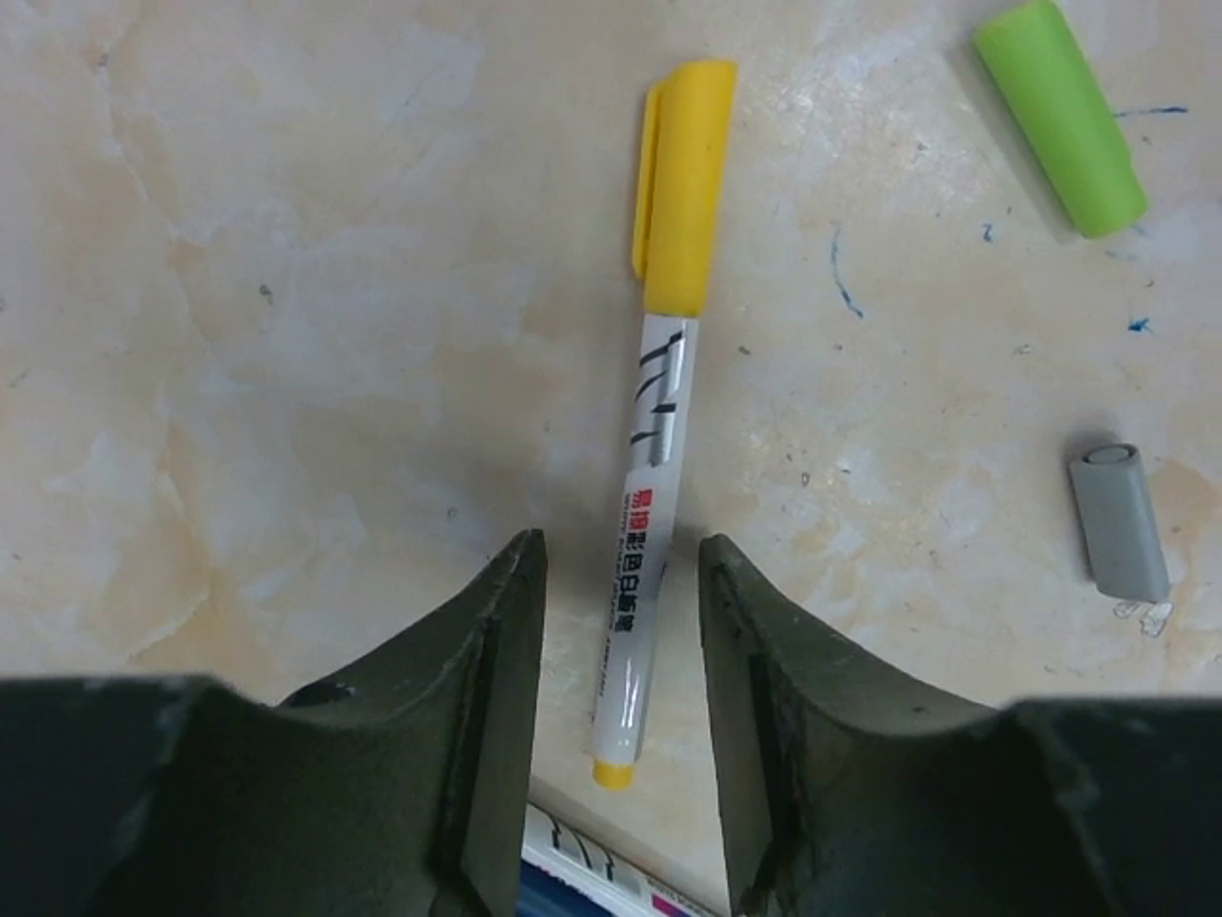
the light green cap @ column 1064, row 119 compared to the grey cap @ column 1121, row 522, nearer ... light green cap
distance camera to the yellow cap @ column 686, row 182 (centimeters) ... 12.6
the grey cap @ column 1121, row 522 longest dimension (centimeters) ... 3.2
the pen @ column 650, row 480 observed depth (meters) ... 0.142
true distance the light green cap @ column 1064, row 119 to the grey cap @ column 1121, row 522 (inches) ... 3.0
